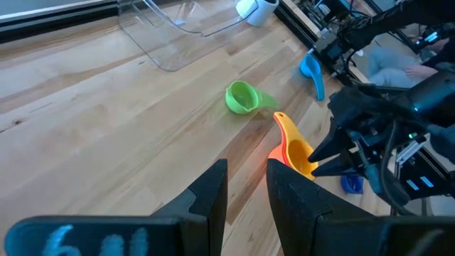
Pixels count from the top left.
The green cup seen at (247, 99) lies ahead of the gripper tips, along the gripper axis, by 36.9 cm.
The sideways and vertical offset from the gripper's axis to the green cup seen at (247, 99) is 2.6 cm to the right and 4.6 cm down.
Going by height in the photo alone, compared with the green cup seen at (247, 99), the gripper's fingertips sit lower.
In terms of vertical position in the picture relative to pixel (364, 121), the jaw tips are further down.
